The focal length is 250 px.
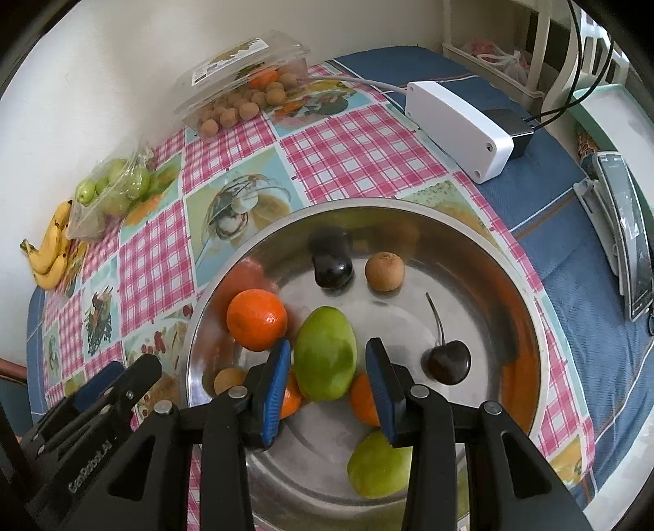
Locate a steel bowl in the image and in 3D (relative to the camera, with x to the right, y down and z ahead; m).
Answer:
[527, 302], at (0.117, 0.013, 0.110)

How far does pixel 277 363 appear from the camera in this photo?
0.314ft

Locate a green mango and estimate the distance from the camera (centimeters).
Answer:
(324, 353), 12.8 centimeters

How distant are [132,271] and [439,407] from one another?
1.006 ft

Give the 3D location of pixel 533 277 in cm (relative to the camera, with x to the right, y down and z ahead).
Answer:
(15.7, -0.2, 14.1)

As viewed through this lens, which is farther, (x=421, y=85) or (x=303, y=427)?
(x=421, y=85)

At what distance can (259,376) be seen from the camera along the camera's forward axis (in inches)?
3.56

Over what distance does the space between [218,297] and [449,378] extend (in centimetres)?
15.3

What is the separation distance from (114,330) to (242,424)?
10.26 inches

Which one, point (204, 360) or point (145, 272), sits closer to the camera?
point (204, 360)

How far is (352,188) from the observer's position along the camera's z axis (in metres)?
0.20

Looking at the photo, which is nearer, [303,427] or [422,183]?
[303,427]

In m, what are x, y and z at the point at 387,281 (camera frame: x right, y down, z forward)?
(0.038, 0.001, 0.148)

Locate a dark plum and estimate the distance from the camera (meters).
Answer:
(332, 268), 0.156 meters

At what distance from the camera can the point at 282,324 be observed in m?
0.15

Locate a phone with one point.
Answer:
(625, 228)

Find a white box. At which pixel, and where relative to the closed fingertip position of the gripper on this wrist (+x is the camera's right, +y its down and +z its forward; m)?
(457,122), offset (0.108, -0.167, 0.026)

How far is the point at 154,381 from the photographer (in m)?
0.12

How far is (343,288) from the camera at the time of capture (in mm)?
170

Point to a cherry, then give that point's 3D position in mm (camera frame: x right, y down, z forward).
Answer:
(447, 361), at (69, 46, 125)

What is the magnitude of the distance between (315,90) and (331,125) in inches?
3.92

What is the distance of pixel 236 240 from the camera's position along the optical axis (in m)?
0.20

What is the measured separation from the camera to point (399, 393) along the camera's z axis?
0.250 ft
